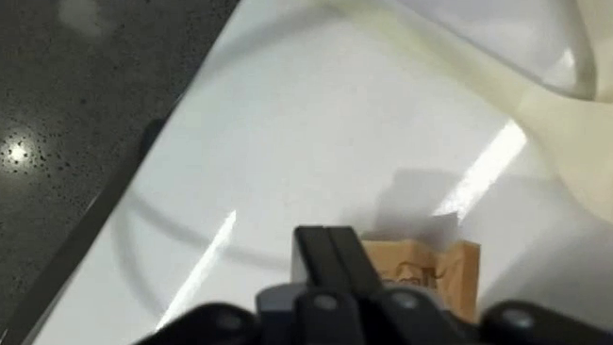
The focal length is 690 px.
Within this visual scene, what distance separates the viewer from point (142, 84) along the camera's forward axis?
1.09 meters

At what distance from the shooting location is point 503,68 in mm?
237

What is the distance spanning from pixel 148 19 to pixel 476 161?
894 mm

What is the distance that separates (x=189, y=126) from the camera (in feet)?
0.80

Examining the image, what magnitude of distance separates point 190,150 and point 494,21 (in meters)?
0.11

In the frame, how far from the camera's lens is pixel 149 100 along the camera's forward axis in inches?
43.34

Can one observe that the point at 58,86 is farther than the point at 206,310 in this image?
Yes

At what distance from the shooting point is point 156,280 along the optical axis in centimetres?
26.3

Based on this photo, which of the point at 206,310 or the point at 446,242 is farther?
the point at 446,242

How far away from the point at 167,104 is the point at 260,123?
0.89m

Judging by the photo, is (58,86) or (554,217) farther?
(58,86)

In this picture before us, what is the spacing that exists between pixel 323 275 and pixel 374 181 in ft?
0.38

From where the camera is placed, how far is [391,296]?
13.3 centimetres

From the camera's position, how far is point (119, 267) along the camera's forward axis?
0.854 feet

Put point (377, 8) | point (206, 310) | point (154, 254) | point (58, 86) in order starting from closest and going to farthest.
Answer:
1. point (206, 310)
2. point (377, 8)
3. point (154, 254)
4. point (58, 86)

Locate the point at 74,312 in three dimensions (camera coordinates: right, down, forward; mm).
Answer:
(-92, 56, 266)

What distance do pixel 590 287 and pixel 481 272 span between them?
0.04 m

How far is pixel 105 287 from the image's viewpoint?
263 millimetres

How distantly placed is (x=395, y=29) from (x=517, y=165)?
6.5cm

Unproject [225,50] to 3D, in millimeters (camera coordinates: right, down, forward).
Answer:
(-28, -42, 235)

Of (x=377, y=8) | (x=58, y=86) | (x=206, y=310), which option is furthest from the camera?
(x=58, y=86)

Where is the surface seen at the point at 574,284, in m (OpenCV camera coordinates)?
(0.097, 0.041, 0.270)

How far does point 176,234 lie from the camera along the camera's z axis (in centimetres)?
25.7
